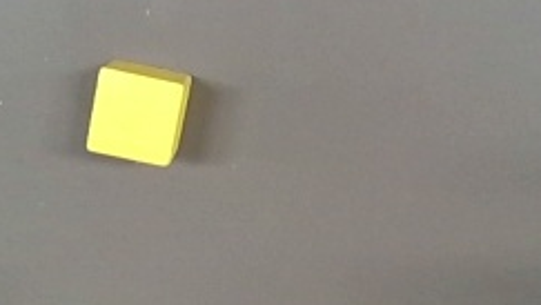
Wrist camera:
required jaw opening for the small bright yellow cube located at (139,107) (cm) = 5.1
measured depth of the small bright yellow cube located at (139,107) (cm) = 49.0
